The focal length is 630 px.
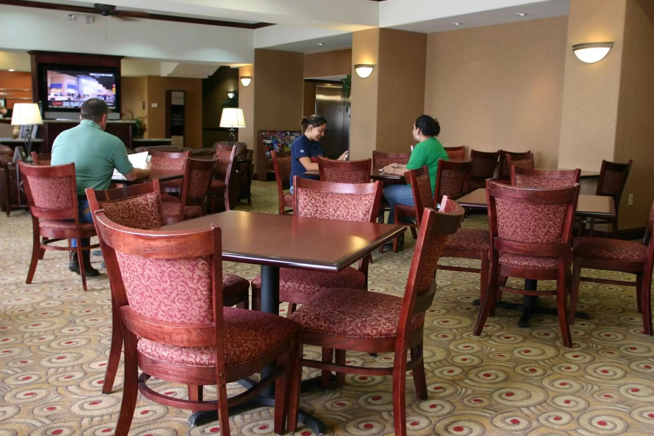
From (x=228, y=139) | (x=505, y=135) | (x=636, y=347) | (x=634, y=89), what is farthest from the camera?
(x=228, y=139)

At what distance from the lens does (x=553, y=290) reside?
471 centimetres

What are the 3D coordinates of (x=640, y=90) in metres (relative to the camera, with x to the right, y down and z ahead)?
(3.54, -1.44, 7.07)

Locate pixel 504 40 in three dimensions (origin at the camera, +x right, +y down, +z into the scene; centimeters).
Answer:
(267, -267, 945)

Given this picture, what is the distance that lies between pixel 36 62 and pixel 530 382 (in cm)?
1165

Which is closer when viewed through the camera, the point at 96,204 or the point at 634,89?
the point at 96,204

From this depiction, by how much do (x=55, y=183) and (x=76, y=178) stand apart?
0.64 feet

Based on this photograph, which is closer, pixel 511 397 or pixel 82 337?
pixel 511 397

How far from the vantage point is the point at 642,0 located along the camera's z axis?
6.82m

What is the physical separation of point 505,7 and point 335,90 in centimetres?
900

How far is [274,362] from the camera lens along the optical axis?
2849mm

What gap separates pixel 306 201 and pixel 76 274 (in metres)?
2.66

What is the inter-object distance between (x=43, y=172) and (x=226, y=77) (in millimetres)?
14513

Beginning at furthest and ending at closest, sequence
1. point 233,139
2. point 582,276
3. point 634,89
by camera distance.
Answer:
point 233,139, point 634,89, point 582,276

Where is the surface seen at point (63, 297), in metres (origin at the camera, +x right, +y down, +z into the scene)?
(-1.97, 0.59, 4.71)

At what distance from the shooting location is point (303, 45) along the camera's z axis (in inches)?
508

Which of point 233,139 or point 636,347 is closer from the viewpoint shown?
point 636,347

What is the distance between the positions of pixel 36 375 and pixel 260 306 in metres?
1.29

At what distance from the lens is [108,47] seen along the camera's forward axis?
12315 millimetres

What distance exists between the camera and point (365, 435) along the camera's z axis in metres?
2.69

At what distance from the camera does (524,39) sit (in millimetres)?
9190

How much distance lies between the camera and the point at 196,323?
2.09 meters

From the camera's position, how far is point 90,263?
5.62 meters
